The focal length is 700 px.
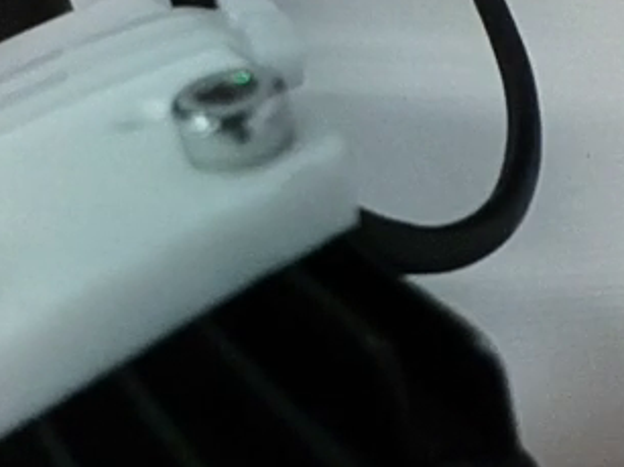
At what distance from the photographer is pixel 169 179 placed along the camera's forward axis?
0.122 feet

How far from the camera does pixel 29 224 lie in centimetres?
3.6

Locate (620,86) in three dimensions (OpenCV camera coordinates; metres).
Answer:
(0.144, -0.069, 0.301)

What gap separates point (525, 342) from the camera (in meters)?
0.283

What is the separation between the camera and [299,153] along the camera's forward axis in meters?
0.039

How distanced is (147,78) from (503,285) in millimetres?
257

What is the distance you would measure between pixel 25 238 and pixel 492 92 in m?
0.274

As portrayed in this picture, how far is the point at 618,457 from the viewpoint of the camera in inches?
11.43

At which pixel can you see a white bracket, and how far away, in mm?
(41,232), 35 mm

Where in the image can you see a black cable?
(505, 45)

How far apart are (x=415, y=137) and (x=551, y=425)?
5.41 inches

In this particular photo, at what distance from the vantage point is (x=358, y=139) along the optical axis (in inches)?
10.76

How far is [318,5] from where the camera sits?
0.273 meters

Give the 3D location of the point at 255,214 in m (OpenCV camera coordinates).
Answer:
(-0.003, -0.001, 0.037)

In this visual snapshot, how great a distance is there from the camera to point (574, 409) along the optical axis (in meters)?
0.286

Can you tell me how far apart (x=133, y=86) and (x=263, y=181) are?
1.3 cm
